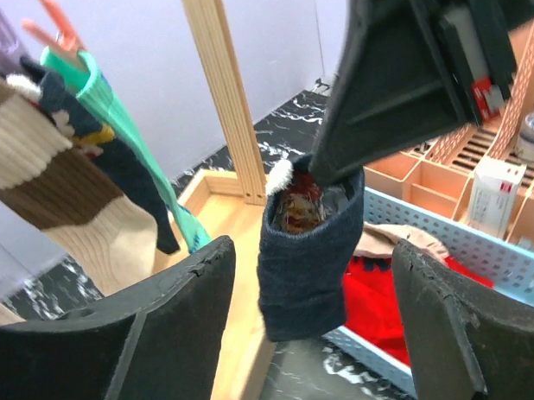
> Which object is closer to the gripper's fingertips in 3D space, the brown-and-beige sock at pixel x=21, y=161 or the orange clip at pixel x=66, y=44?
the brown-and-beige sock
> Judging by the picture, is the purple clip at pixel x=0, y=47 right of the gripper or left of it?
left
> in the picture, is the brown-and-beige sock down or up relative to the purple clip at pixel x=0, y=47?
down
